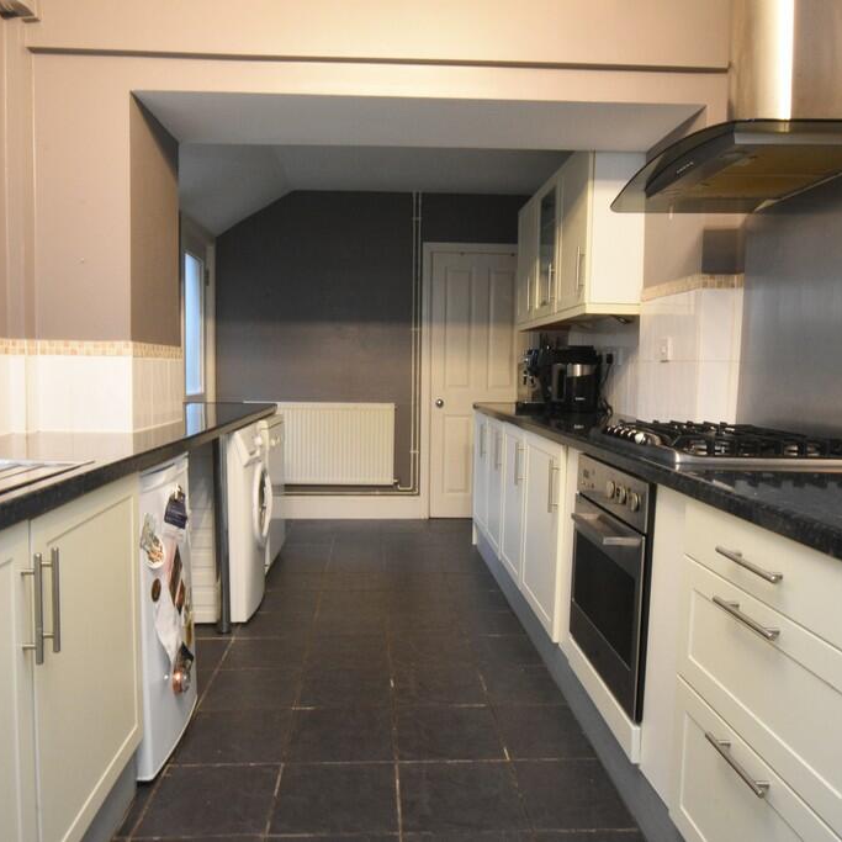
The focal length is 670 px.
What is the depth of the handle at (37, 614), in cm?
115.7
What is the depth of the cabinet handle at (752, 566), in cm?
108.7
